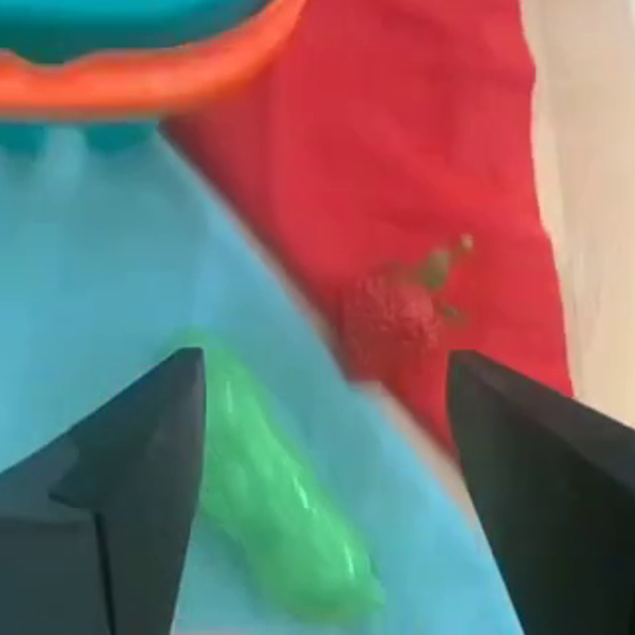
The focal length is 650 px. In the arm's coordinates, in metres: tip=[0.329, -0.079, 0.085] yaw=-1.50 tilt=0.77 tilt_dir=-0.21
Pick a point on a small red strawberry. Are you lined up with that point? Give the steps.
Small red strawberry: at (401, 318)
Where the gripper would land if lowered straight down: (222, 437)
Gap right in the picture ≈ 0.052 m
Gap up in the picture ≈ 0.034 m
Picture right, in the arm's axes = (cos(yaw), sin(yaw)) = (cos(-1.50), sin(-1.50)) = (0.071, -0.997)
Picture up, in the arm's axes = (-sin(yaw), cos(yaw)) = (0.997, 0.071)
Move = gap right * picture right + gap up * picture up = 0.052 * (0.071, -0.997) + 0.034 * (0.997, 0.071) = (0.038, -0.049) m
Goal = tip + move = (0.329, -0.079) + (0.038, -0.049) = (0.367, -0.128) m
Distance to move = sqrt(0.038^2 + (-0.049)^2) = 0.062 m
Lined up (within 0.02 m)? 0.062 >= 0.02, so no
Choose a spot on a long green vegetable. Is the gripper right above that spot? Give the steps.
Long green vegetable: at (274, 497)
Where the gripper would land if lowered straight down: (222, 437)
Gap right in the picture ≈ 0.015 m
Gap up in the picture ≈ -0.015 m
Picture right, in the arm's axes = (cos(yaw), sin(yaw)) = (cos(-1.50), sin(-1.50)) = (0.071, -0.997)
Picture up, in the arm's axes = (-sin(yaw), cos(yaw)) = (0.997, 0.071)
Move = gap right * picture right + gap up * picture up = 0.015 * (0.071, -0.997) + (-0.015) * (0.997, 0.071) = (-0.014, -0.016) m
Goal = tip + move = (0.329, -0.079) + (-0.014, -0.016) = (0.315, -0.095) m
Distance to move = sqrt((-0.014)^2 + (-0.016)^2) = 0.021 m
Lined up (within 0.02 m)? 0.021 >= 0.02, so no
